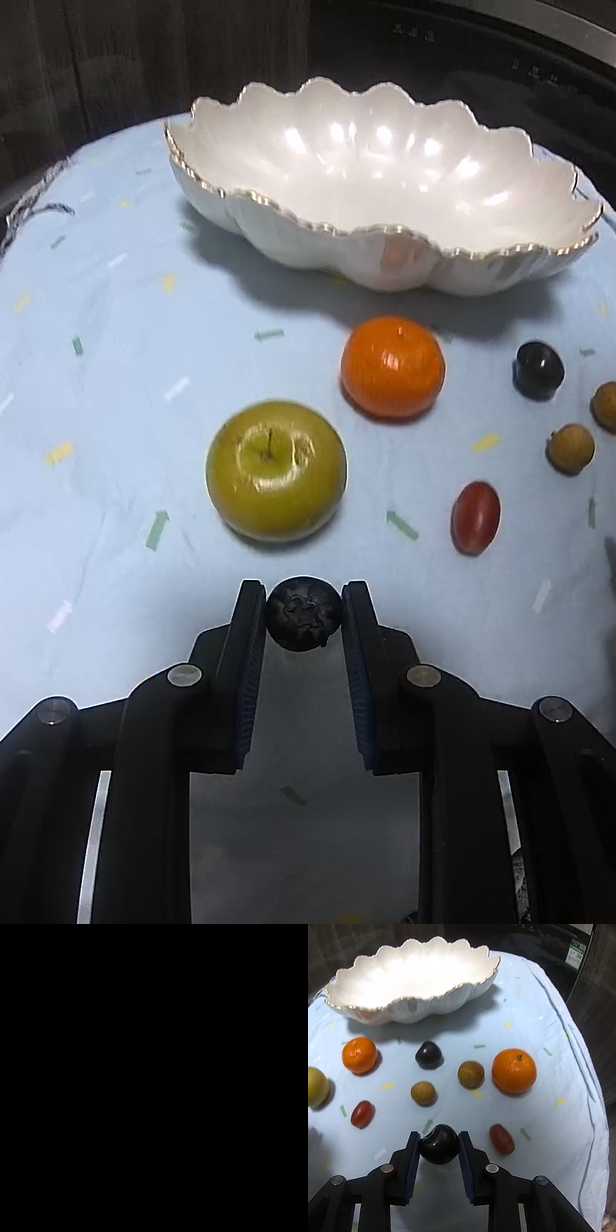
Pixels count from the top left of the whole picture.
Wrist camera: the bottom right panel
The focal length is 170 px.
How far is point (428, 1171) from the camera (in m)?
0.14
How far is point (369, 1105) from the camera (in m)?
0.16
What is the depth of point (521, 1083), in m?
0.14
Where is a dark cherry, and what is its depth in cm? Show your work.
Position in the image: (439, 1144)
Endpoints: (425, 1159), (455, 1132)
Size in the image = √((455 - 425)² + (1159 - 1132)²) = 40 px
Physical size ≈ 2.7 cm
Depth = focal length · physical size / size in the image = 170 · 2.7 / 40 = 11.5 cm
